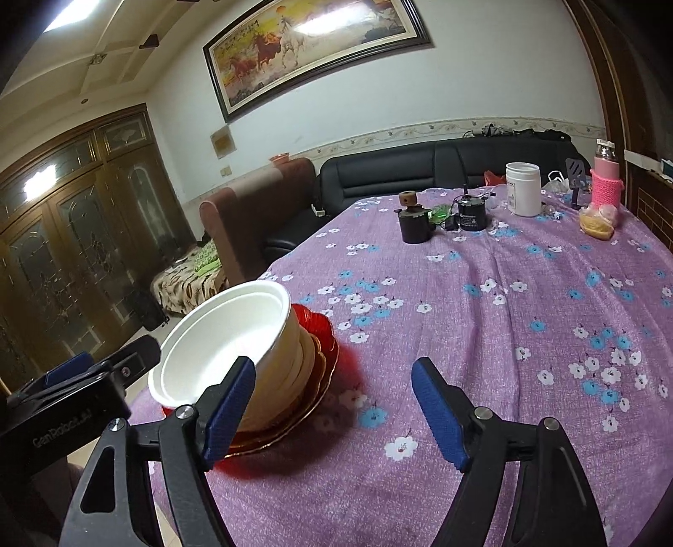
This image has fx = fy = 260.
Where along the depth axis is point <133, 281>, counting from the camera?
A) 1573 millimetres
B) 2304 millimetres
B
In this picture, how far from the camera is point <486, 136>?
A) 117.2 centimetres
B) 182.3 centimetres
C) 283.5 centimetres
A
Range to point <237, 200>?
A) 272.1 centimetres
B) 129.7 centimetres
B
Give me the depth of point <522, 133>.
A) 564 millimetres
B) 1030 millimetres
B
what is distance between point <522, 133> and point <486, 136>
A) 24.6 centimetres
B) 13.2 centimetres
A
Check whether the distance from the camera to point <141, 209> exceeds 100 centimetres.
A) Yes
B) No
A
